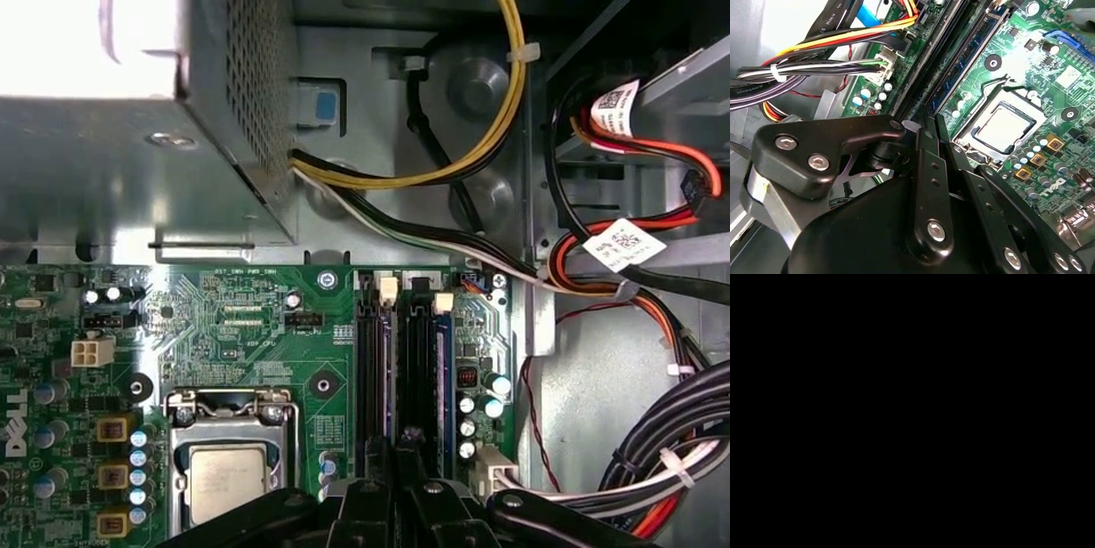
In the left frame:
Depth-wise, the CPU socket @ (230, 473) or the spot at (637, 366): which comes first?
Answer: Looks like the CPU socket @ (230, 473).
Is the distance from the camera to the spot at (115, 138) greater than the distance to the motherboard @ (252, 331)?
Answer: No
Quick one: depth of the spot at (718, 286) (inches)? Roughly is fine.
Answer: The depth is 5 in.
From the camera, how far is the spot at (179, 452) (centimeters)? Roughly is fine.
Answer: The spot at (179, 452) sits about 18 cm away.
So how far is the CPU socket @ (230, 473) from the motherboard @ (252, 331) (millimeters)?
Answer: Looks like 56 mm.
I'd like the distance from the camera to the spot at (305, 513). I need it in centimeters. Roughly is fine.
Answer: Depth: 10 cm.
